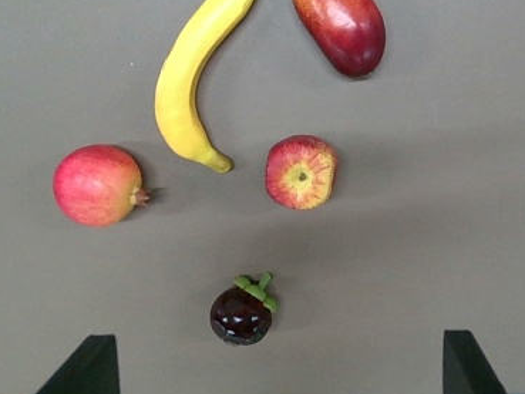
[request] If the banana were reflected across the gripper in the camera view, which side of the gripper would it end up on, left or right?
[reply] Right.
[request] In standard pixel coordinates, does the apple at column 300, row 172 have a larger x-coordinate than the red fruit at column 97, row 181?
[reply] Yes.
[request] Which of the apple or the red fruit at column 97, row 181 could be slid right, as the camera sees it, without getting any closer to the other?
[reply] The apple.
[request] In image coordinates where y increases downward, which object has the bigger y value: the red fruit at column 97, row 181 or the banana?
[reply] The red fruit.
[request] To drag a selection box from the center of the banana to the center of the apple in top-origin pixel coordinates, would the y displacement be positive or negative?
[reply] Positive.
